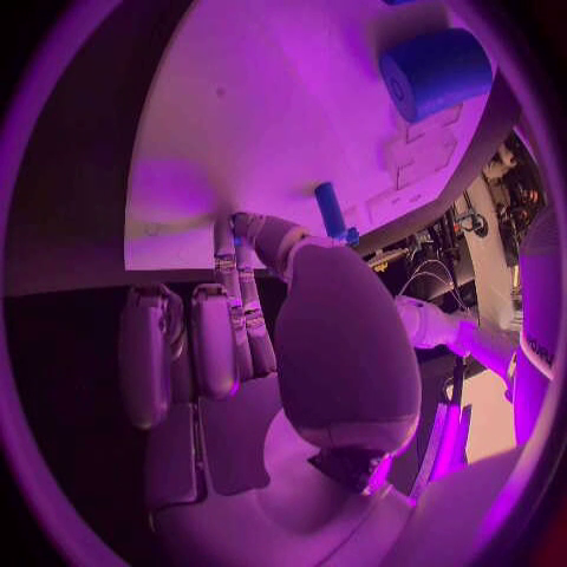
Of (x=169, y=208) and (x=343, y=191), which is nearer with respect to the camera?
(x=169, y=208)

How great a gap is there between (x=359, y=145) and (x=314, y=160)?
1.50 inches

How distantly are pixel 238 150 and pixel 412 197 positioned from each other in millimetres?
270

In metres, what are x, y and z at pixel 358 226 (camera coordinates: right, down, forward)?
(0.139, -0.079, 0.252)

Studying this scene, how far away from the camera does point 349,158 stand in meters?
0.109

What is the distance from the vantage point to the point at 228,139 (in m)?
0.072

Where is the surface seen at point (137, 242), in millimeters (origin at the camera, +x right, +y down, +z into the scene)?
(-132, -30, 110)

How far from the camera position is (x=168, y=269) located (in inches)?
7.57

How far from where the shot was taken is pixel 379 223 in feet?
0.928

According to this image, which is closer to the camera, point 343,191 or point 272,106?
point 272,106

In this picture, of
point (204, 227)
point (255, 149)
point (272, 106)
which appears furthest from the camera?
point (204, 227)

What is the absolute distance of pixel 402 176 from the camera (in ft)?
0.354

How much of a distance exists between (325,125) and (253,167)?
52 millimetres

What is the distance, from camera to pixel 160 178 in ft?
0.239

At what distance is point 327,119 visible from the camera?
0.244 feet

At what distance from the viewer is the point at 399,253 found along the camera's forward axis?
1.359 m

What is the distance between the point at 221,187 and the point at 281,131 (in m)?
0.053

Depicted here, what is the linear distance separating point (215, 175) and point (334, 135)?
83 millimetres

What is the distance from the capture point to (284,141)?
0.084 meters

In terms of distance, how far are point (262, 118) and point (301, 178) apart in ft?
0.201

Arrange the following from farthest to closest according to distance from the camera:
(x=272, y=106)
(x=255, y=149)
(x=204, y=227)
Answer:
(x=204, y=227) > (x=255, y=149) > (x=272, y=106)

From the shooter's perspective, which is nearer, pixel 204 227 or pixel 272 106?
pixel 272 106

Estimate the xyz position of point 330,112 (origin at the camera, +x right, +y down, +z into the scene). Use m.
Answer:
(0.030, -0.080, 0.070)
